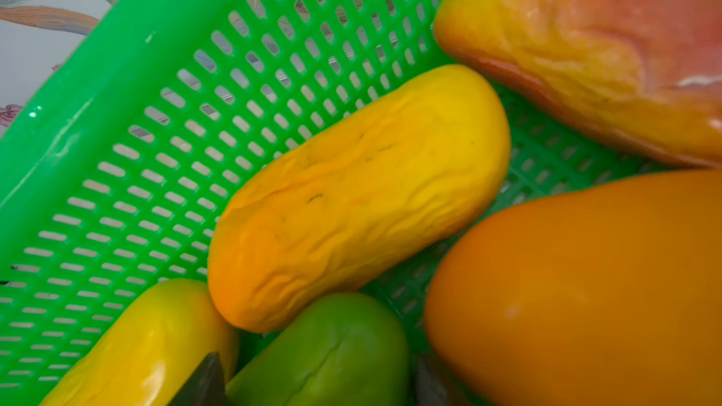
Which of the green mango seen at (317, 396) or the orange mango seen at (633, 18) would a right-to-left scan of the image pass over first?
1. the green mango 2. the orange mango
2. the orange mango
Supposing the image were spun a quarter turn twice, would the orange mango seen at (633, 18) lie to the left or right of the green mango seen at (317, 396)?
1. right 2. left
2. left
